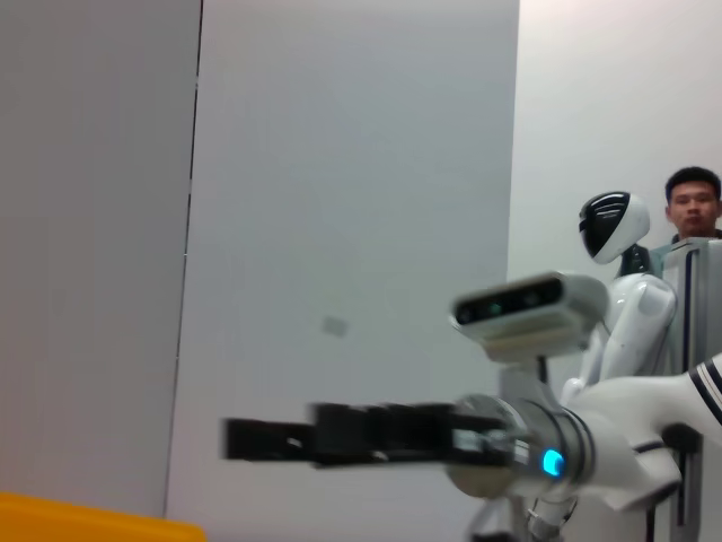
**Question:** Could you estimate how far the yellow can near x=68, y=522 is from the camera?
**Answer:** 520 millimeters

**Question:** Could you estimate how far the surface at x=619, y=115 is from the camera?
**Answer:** 2438 millimeters

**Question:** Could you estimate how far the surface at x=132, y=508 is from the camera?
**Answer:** 791 millimeters

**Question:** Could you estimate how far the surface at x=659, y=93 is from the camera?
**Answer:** 2419 millimeters

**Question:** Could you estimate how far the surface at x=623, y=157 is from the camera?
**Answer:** 2439 millimeters

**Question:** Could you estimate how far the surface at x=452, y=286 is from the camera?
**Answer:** 817 millimeters

